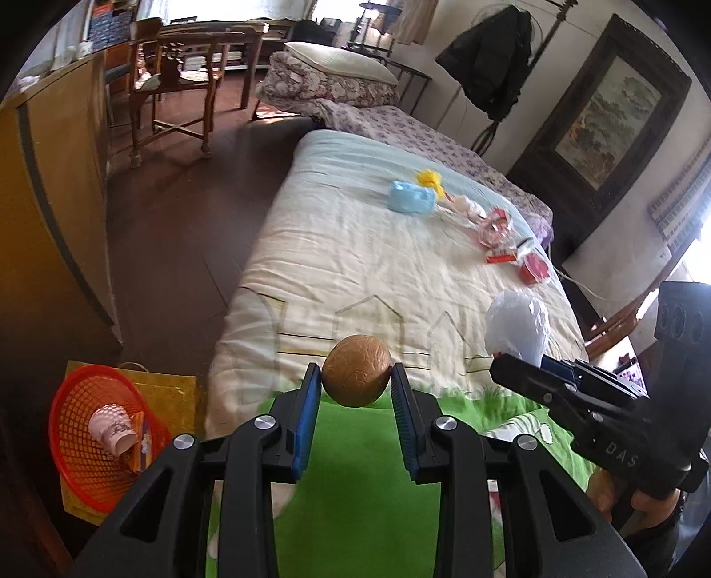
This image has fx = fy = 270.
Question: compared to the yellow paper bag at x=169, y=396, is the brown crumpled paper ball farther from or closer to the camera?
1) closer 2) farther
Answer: 1

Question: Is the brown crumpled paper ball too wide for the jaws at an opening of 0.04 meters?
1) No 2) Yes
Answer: 1

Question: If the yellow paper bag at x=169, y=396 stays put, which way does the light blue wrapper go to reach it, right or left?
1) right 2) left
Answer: 2

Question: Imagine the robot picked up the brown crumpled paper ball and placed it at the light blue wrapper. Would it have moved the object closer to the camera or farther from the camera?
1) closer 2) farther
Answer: 2

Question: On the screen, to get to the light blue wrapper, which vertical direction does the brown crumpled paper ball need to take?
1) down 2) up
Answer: 2

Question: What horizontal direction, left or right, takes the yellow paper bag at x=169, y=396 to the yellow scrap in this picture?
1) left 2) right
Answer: 2

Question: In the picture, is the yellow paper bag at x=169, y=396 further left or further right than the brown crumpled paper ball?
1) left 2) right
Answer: 1

